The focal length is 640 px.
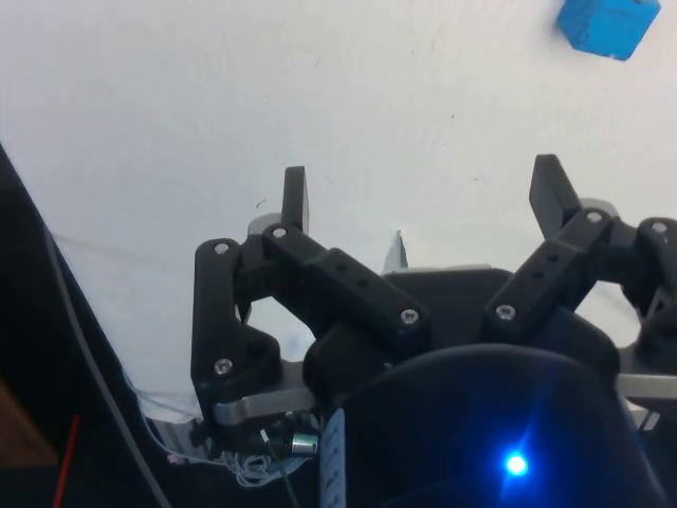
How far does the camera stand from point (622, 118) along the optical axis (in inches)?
24.39

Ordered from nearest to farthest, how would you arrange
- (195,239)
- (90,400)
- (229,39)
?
1. (229,39)
2. (195,239)
3. (90,400)

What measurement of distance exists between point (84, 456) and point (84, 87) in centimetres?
78.6

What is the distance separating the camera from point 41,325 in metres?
1.060

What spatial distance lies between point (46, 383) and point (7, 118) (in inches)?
24.60

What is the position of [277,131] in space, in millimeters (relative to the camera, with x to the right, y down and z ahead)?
(-60, -127, 610)

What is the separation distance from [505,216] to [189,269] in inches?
14.20

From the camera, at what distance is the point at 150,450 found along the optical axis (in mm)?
1068

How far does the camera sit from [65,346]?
1124 millimetres

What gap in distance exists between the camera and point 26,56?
544 mm

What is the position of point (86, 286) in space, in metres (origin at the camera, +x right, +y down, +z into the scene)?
(-0.296, 0.024, 0.754)

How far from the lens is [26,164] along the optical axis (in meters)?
0.624

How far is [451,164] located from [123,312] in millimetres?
435

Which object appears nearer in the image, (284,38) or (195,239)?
(284,38)

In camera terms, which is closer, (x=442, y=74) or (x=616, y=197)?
(x=442, y=74)

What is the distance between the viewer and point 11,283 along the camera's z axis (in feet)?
3.227

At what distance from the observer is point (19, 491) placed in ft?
3.632
